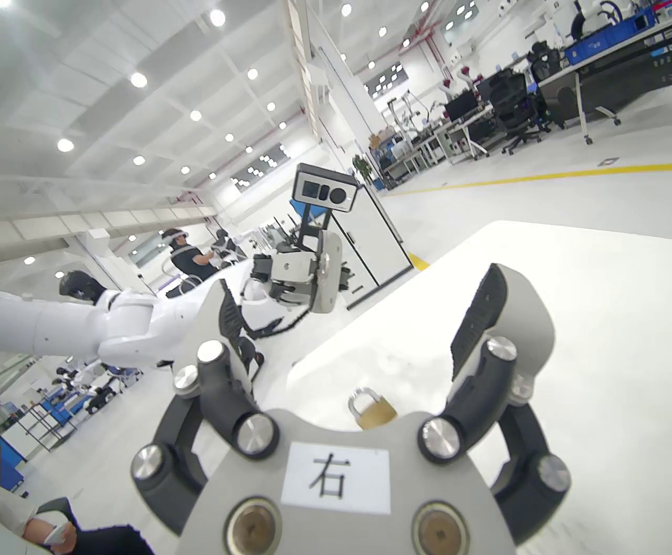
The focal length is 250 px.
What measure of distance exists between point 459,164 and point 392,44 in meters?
3.598

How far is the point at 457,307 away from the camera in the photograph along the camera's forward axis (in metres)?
0.404

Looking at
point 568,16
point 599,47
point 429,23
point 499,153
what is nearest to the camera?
point 599,47

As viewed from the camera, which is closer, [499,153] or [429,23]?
[499,153]

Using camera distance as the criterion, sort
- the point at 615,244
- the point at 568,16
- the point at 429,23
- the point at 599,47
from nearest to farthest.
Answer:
the point at 615,244
the point at 599,47
the point at 568,16
the point at 429,23

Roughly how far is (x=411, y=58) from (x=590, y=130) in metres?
5.015

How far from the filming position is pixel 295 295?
0.834 ft

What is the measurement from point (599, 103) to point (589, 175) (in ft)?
3.633

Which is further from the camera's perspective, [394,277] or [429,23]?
[429,23]

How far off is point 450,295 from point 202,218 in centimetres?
689.1

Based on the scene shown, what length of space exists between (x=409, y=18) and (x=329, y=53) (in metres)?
2.406

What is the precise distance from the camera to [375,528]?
4.3 centimetres

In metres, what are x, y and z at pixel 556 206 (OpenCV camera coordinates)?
(1.544, -0.384, 1.752)

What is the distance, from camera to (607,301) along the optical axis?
0.252 metres

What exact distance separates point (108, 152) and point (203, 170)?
236.7 centimetres

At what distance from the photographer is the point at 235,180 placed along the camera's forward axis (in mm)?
6208

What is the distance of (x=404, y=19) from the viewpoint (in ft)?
17.176

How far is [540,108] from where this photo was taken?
3.296 metres

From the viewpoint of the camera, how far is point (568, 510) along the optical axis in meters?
0.146

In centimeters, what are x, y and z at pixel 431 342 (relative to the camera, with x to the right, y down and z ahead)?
(13.8, 12.3, 37.7)

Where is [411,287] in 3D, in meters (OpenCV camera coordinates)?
(0.154, 0.057, 0.549)

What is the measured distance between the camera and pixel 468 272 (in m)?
0.464

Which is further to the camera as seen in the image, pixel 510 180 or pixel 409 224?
pixel 409 224
